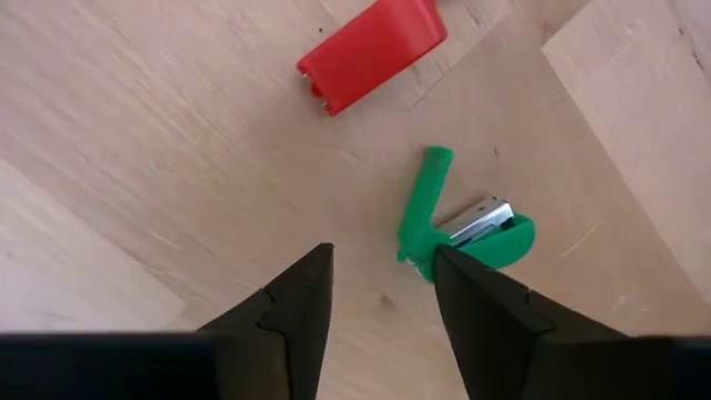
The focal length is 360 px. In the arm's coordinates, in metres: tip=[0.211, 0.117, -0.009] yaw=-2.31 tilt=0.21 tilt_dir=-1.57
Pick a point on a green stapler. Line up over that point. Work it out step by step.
Green stapler: at (456, 227)
Going straight down, the gripper lands at: (388, 260)
Error right in the picture ≈ 0.020 m
Error up in the picture ≈ 0.010 m
Picture right, in the arm's axes = (cos(yaw), sin(yaw)) = (cos(-2.31), sin(-2.31)) = (-0.674, -0.739)
Picture up, in the arm's axes = (-sin(yaw), cos(yaw)) = (0.739, -0.674)
Move = error right · picture right + error up · picture up = 0.020 · (-0.674, -0.739) + 0.010 · (0.739, -0.674) = (-0.006, -0.022) m
New position = tip + move = (0.211, 0.117) + (-0.006, -0.022) = (0.205, 0.095) m
Length of the move = √((-0.006)² + (-0.022)²) = 0.023 m
Lined up before the move (within 0.02 m)? 0.023 ≥ 0.02, so no
